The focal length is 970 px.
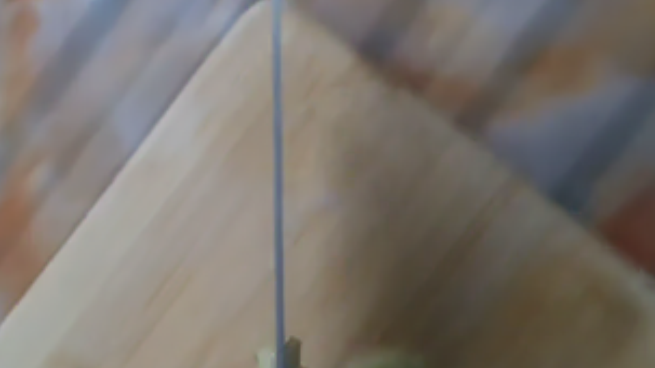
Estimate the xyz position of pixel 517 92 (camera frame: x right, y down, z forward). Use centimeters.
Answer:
(6.2, -3.0, 31.9)

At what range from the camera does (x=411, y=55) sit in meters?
0.320

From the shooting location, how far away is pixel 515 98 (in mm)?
319

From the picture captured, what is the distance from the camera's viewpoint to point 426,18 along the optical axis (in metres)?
0.321

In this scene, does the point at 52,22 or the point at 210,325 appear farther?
the point at 52,22

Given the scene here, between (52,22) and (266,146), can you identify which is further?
(52,22)

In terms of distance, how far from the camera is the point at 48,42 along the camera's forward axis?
32.4 centimetres

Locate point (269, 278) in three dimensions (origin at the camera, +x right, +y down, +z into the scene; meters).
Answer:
(-0.018, 0.029, 0.302)

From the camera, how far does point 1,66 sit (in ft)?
1.063

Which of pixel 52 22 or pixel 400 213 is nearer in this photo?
pixel 400 213

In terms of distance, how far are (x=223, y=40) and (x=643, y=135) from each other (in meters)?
0.137

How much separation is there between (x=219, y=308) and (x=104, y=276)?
0.123ft

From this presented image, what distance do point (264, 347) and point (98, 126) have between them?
3.64 inches

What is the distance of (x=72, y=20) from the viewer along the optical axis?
0.324m

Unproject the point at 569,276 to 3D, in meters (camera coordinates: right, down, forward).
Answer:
(0.074, 0.028, 0.301)

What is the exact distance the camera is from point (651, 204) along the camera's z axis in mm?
317

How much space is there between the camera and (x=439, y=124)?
303 mm

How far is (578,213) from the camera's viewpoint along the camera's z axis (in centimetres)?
31.8

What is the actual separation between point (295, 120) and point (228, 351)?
2.95 inches

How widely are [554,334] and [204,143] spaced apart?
123 millimetres

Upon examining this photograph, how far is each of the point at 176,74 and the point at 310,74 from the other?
49 millimetres
